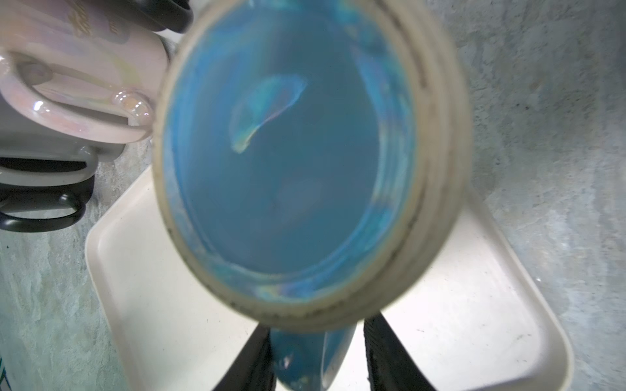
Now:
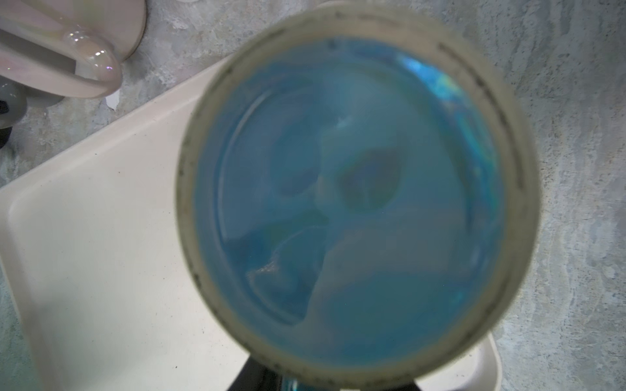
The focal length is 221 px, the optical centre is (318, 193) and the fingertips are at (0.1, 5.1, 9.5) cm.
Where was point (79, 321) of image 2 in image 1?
[152, 332]
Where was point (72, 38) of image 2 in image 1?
[118, 99]
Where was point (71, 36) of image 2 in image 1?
[117, 97]
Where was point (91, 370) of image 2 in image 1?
[165, 375]
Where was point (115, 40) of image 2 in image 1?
[148, 92]
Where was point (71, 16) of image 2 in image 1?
[117, 83]
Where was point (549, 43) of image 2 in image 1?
out of view
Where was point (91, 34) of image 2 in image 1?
[131, 92]
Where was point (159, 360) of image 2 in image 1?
[214, 362]
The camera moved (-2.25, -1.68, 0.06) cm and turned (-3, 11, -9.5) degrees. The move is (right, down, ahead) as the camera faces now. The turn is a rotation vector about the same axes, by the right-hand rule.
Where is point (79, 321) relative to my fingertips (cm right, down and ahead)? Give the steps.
In image 1: (152, 332)
Lens distortion: small
With the camera's turn undone = (152, 332) rotated by (3, -11, 9.5) degrees = (55, 305)
Disparity in x = 55 - 79 = -24 px
Pixels from centre = 55 - 318 = -263 px
Depth = (focal length * move right - pixels from centre * move ahead) / disparity = (221 * (-2.25) - (-263) * 0.06) / (-24) = (-497.25 - (-15.78)) / (-24) = -481.47 / (-24) = 20.1 cm
Right of the camera ≈ -21.9 cm
Down from the camera ≈ 10.9 cm
From the fingertips = (right, down, depth) - fingertips = (-21.9, 10.9, 20.1) - (0.1, 5.1, 9.5) = (-22.0, 5.8, 10.6) cm
Between the fingers? no
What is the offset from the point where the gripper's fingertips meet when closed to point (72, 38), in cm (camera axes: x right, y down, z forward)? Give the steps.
In image 1: (118, 99)
Lens distortion: small
With the camera's turn undone = (118, 99) rotated by (3, -11, 9.5) degrees = (41, 16)
Disparity in x = 41 - 72 = -31 px
Pixels from centre = 41 - 318 = -277 px
Depth = (focal length * move right - pixels from centre * move ahead) / disparity = (221 * (-2.25) - (-277) * 0.06) / (-31) = (-497.25 - (-16.62)) / (-31) = -480.63 / (-31) = 15.5 cm
Right of the camera ≈ -17.4 cm
Down from the camera ≈ -10.2 cm
From the fingertips = (right, down, depth) - fingertips = (-17.4, -10.2, 15.5) - (0.1, 5.1, 9.5) = (-17.5, -15.3, 6.0) cm
Between the fingers? no
